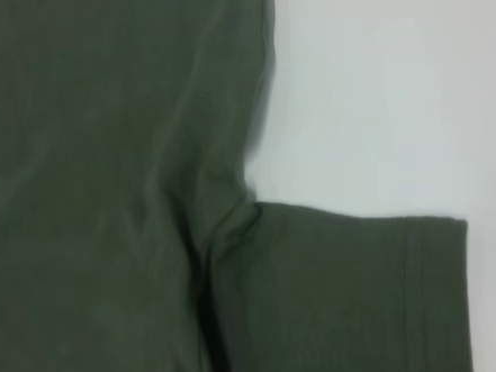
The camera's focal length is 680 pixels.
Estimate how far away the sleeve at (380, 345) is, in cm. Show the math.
Real size ≈ 8.2 cm
Edges: (224, 345), (469, 345)
Apparent size = 469 - 224 = 245 px
Depth = focal length × real size / apparent size = 680 × 8.2 / 245 = 22.8 cm
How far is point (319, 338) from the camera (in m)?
0.234
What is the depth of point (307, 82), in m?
0.277
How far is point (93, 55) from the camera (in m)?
0.328
